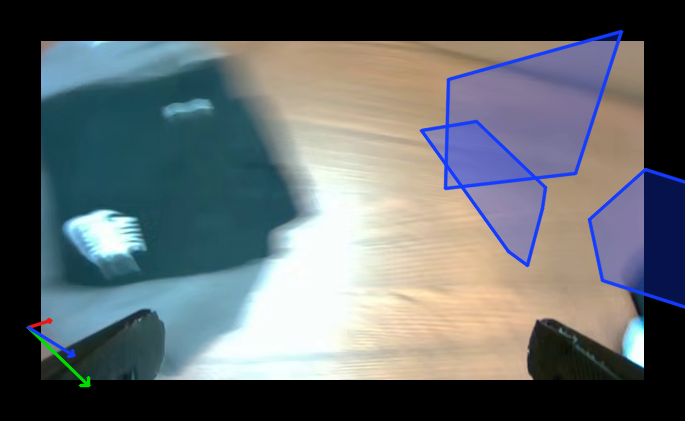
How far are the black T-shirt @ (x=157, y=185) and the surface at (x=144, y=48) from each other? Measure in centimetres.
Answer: Around 11.3 cm
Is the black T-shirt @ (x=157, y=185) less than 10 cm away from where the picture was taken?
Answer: Nope
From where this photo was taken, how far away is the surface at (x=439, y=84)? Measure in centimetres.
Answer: Around 59.2 cm
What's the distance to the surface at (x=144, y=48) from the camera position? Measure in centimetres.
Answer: Around 30.7 cm
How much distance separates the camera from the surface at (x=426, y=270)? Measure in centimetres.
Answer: Around 52.5 cm
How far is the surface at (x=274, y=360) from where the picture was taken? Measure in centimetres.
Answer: Around 43.4 cm
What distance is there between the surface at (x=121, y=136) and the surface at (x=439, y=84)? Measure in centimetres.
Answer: Around 46.1 cm
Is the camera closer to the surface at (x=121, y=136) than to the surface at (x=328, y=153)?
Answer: Yep
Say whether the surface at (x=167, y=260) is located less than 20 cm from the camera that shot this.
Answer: Nope
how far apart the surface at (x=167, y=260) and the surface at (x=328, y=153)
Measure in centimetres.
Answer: Around 26.2 cm
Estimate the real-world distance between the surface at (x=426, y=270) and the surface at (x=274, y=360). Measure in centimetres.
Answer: Around 22.7 cm
